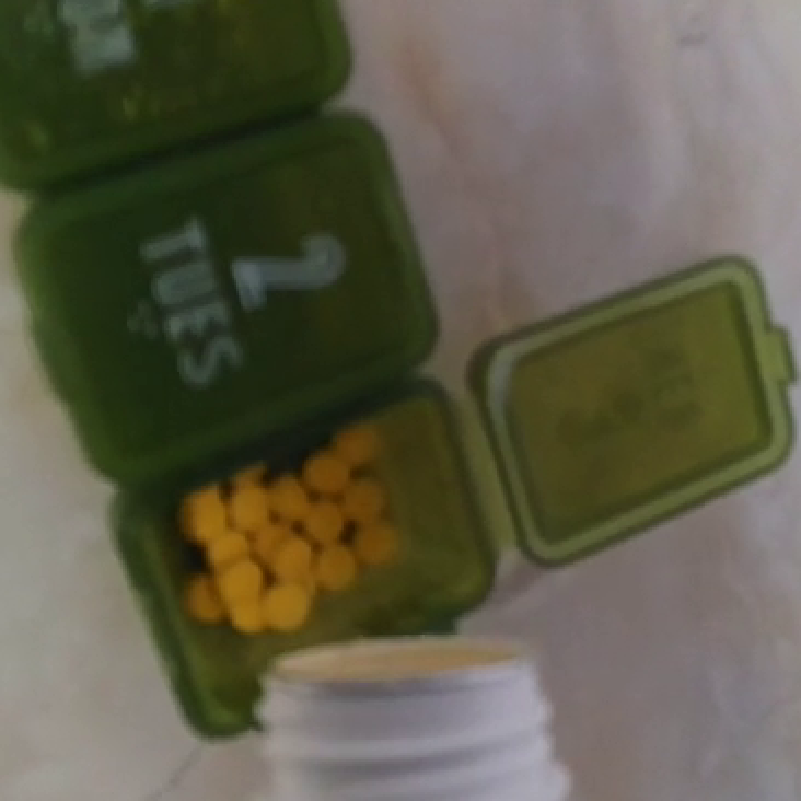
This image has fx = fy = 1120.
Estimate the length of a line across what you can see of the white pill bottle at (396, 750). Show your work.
Real span: about 2.2 cm
Endpoints: (265, 750), (552, 750)
Apparent span = 552 - 265 = 287 px
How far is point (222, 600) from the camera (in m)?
0.13
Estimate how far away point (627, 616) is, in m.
0.16
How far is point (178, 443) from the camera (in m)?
0.11
